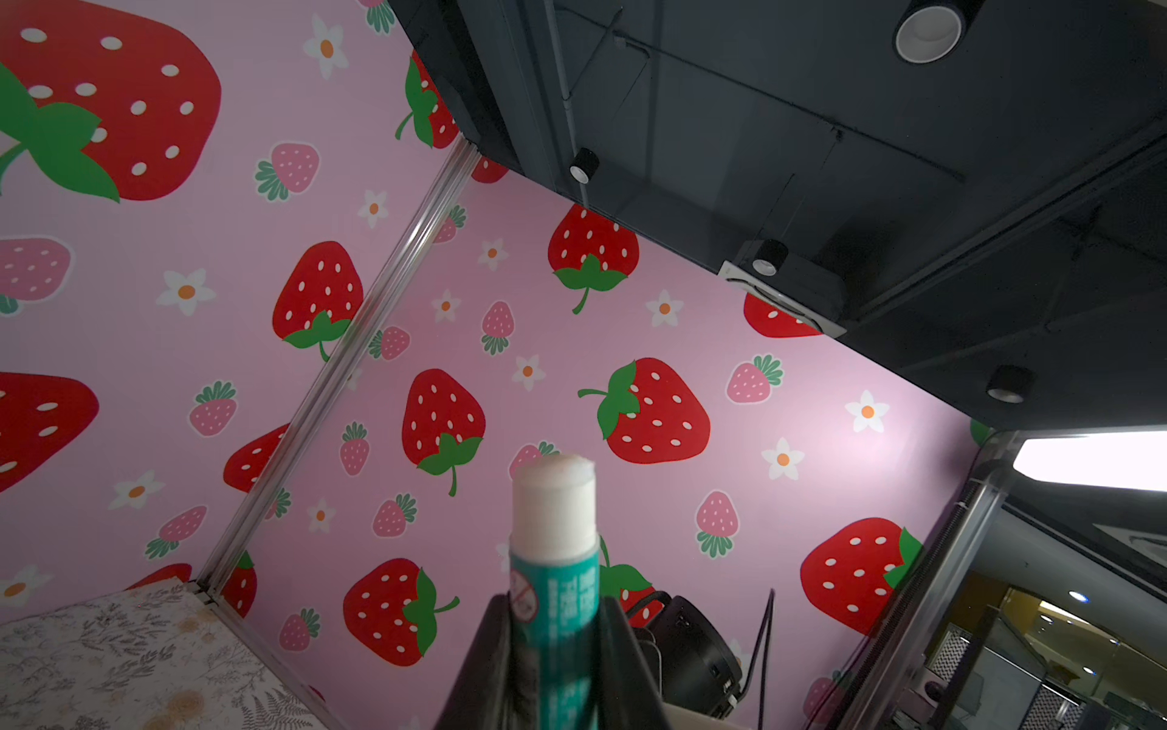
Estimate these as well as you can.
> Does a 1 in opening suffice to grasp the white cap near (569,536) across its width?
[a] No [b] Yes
[b] Yes
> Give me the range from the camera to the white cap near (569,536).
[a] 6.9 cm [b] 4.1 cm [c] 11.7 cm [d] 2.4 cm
[a] 6.9 cm
